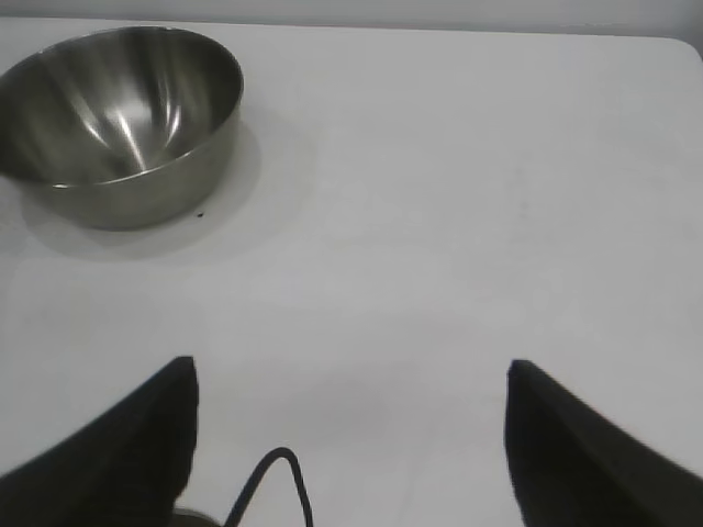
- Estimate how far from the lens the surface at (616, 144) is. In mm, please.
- That's 509 millimetres.
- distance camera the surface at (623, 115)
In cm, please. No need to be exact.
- About 54 centimetres.
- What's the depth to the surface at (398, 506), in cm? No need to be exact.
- That's 31 centimetres.
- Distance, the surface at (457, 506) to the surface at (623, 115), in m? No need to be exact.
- I get 0.40 metres.
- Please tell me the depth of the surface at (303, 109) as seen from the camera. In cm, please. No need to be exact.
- Roughly 55 centimetres from the viewpoint.
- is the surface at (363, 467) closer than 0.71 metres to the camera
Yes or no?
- yes
